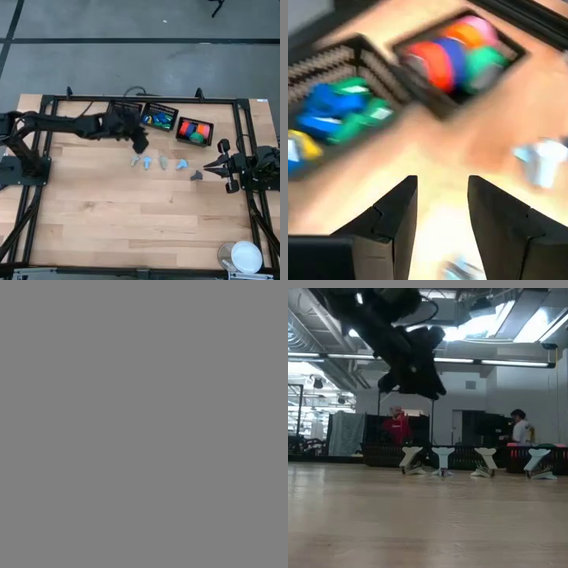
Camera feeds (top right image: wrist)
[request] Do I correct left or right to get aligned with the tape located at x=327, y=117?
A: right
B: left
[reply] B
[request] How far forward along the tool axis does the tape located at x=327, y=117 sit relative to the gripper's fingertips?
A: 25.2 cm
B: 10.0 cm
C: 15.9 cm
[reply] C
